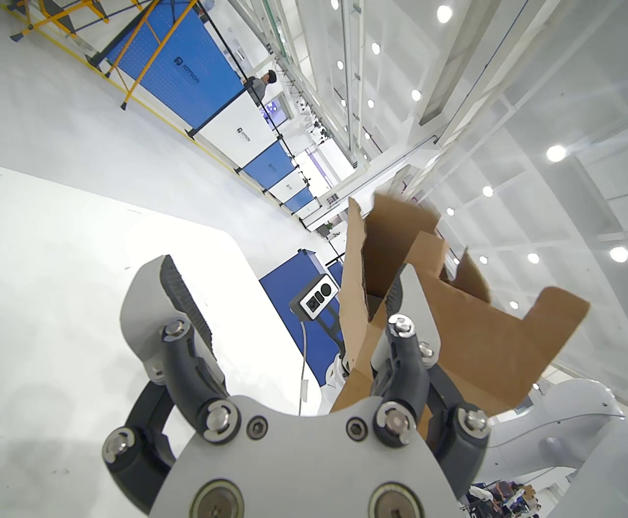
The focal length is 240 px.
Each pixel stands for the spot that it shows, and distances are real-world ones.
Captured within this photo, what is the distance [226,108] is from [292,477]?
4022 millimetres

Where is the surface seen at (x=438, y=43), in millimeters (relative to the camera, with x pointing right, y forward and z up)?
(1889, 3081, 3151)

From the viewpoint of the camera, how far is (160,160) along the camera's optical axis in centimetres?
211.5

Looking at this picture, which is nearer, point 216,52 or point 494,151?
point 216,52

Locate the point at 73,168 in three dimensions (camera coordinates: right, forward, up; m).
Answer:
(-1.269, 1.190, 0.531)

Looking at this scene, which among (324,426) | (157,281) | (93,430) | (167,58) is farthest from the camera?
(167,58)

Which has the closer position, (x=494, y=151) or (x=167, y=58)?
(x=167, y=58)

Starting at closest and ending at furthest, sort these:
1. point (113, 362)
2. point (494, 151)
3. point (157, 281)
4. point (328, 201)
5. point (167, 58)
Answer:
point (157, 281)
point (113, 362)
point (167, 58)
point (494, 151)
point (328, 201)

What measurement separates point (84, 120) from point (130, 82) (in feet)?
4.234

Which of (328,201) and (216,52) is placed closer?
(216,52)

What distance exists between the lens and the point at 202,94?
2.842 meters

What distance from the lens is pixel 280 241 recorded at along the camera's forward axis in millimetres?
4392

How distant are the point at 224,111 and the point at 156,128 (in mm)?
1162

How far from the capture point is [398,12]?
3298 millimetres

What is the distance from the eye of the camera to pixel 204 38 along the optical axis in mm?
2300

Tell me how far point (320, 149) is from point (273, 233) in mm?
3414

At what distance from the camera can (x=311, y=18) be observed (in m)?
4.842

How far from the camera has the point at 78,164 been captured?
4.071ft

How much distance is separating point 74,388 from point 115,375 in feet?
0.141

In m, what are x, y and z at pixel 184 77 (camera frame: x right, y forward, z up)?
(-1.393, 2.551, 2.147)

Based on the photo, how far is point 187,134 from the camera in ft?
10.361

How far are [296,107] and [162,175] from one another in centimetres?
513.8

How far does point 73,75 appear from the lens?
5.216ft
